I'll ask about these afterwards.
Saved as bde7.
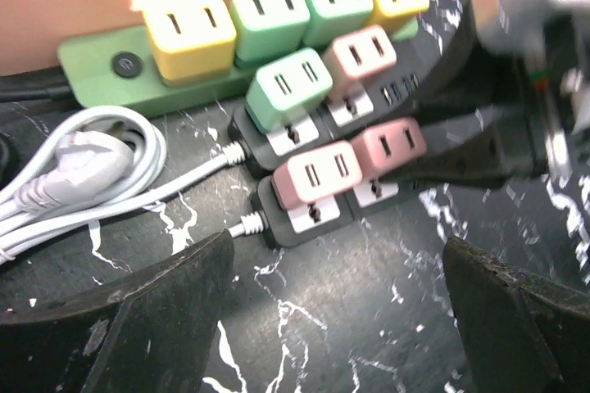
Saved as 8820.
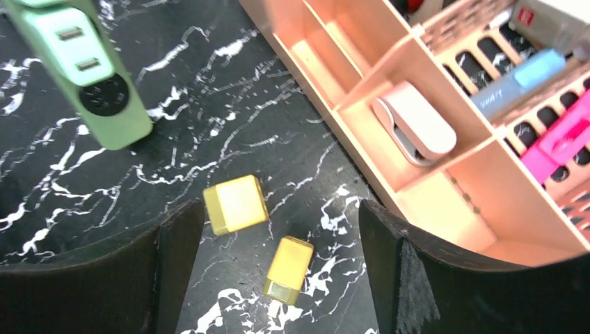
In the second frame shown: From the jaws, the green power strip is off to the left as seen in the photo.
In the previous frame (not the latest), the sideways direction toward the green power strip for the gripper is left.
